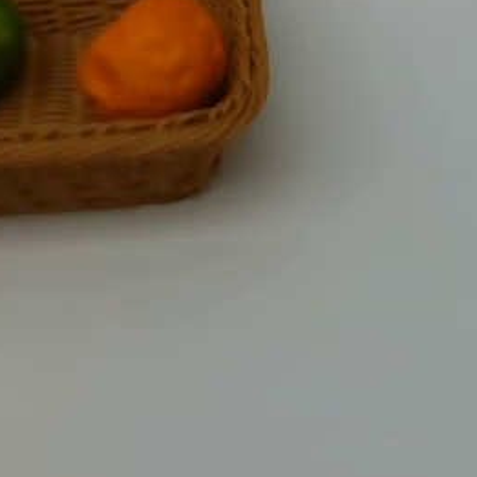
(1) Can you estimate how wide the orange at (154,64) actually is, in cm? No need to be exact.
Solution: 7
